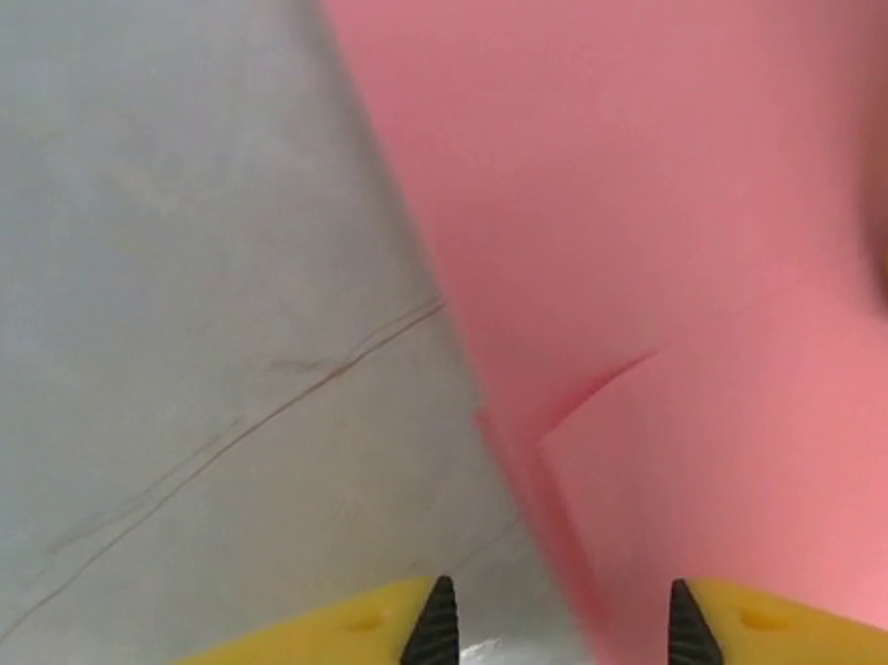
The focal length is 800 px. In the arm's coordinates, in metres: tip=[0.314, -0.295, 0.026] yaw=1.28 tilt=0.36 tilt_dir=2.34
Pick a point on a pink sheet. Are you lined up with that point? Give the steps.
Pink sheet: pixel (668, 73)
Spot straight below the gripper: (552, 594)
Offset right in the image ≈ 0.014 m
Offset up in the image ≈ 0.063 m
Image right, in the arm's axes = (cos(yaw), sin(yaw)) = (cos(1.28), sin(1.28)) = (0.287, 0.958)
Image up, in the arm's axes = (-sin(yaw), cos(yaw)) = (-0.958, 0.287)
Move = offset right · image right + offset up · image up = 0.014 · (0.287, 0.958) + 0.063 · (-0.958, 0.287) = (-0.056, 0.031) m
New position = tip + move = (0.314, -0.295) + (-0.056, 0.031) = (0.258, -0.264) m
Length of the move = √((-0.056)² + 0.031²) = 0.064 m
Lined up (within 0.02 m)? 0.064 ≥ 0.02, so no
